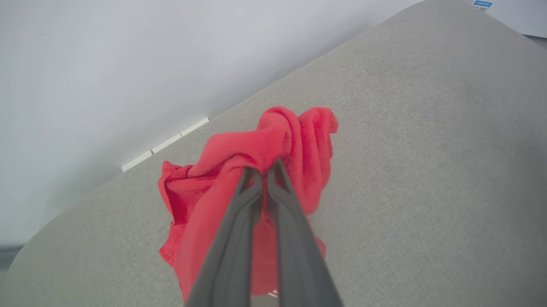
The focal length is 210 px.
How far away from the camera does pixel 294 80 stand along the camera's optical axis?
406 mm

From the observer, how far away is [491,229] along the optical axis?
272 millimetres

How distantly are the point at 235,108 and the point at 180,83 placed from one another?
171 mm

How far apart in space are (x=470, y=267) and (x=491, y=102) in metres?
0.302

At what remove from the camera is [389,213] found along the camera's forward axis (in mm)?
279

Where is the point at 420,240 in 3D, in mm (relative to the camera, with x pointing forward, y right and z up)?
(265, 193, -122)

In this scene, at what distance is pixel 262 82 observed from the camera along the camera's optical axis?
0.610 metres

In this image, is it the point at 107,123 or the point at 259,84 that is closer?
the point at 107,123

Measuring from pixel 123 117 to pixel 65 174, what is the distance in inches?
8.19

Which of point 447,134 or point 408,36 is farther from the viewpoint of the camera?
point 408,36

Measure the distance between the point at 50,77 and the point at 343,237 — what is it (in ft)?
1.651

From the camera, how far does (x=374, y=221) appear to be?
0.903ft

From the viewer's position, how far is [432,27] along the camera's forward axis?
1.525 ft

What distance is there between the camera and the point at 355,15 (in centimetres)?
62.0

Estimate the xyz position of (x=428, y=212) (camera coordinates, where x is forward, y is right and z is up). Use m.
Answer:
(0.278, 0.213, -0.089)

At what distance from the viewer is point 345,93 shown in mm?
376

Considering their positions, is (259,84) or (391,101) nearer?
(391,101)

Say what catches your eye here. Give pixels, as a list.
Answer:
- red cloth (273, 145)
